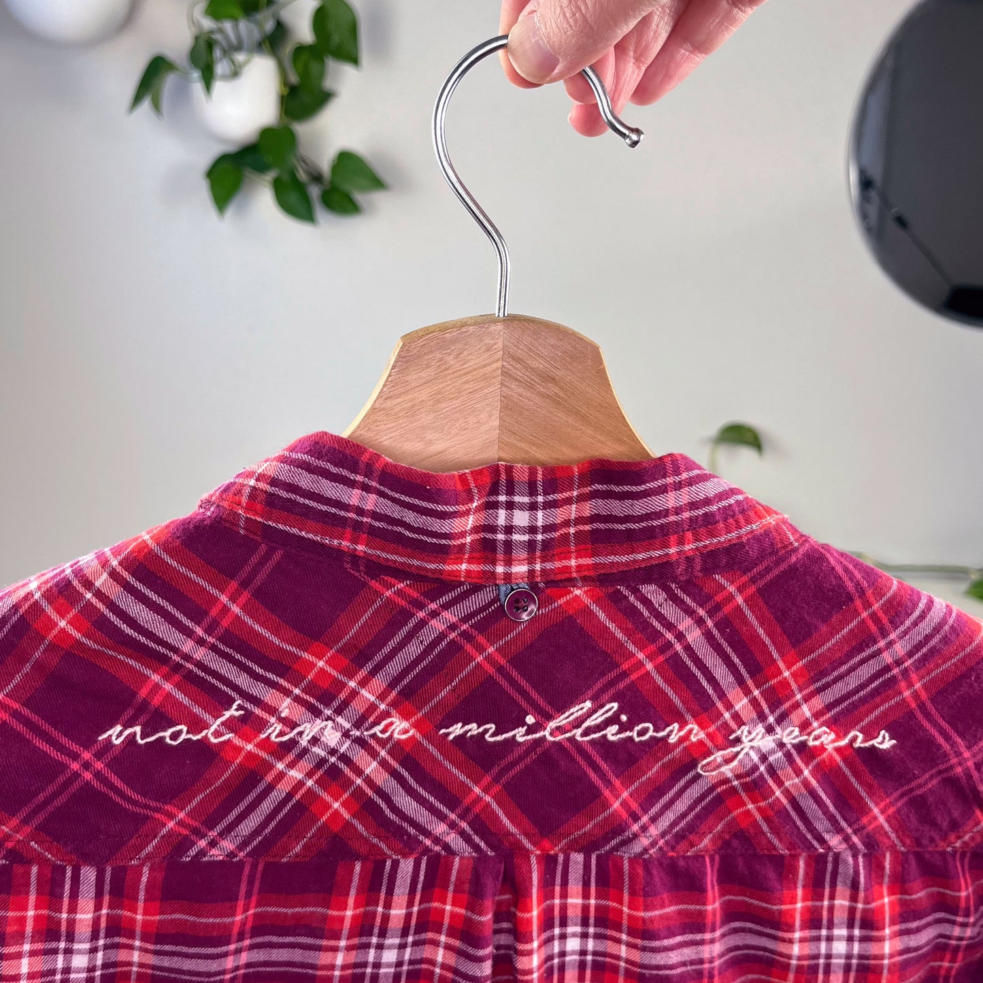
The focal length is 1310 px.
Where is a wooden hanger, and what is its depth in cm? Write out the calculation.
Location: (496, 368)
Edges: (488, 462), (505, 35)
Apparent size = √((505 - 488)² + (462 - 35)²) = 427 px
Physical size ≈ 10.9 cm
Depth = focal length × physical size / apparent size = 1310 × 10.9 / 427 = 33.4 cm
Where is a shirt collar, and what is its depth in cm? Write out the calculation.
Location: (499, 515)
Edges: (205, 501), (799, 535)
Apparent size = √((799 - 205)² + (535 - 501)²) = 595 px
Physical size ≈ 14.6 cm
Depth = focal length × physical size / apparent size = 1310 × 14.6 / 595 = 32.1 cm
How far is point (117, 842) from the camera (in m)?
0.314
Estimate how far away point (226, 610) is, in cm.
31.4
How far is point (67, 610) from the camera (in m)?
0.307
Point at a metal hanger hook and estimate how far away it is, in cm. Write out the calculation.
Location: (459, 184)
Edges: (496, 315), (506, 35)
Apparent size = √((506 - 496)² + (315 - 35)²) = 280 px
Physical size ≈ 7.2 cm
Depth = focal length × physical size / apparent size = 1310 × 7.2 / 280 = 33.7 cm
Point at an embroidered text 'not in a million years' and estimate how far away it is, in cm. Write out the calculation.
Location: (552, 729)
Edges: (109, 729), (894, 741)
Apparent size = √((894 - 109)² + (741 - 729)²) = 785 px
Physical size ≈ 19.6 cm
Depth = focal length × physical size / apparent size = 1310 × 19.6 / 785 = 32.7 cm
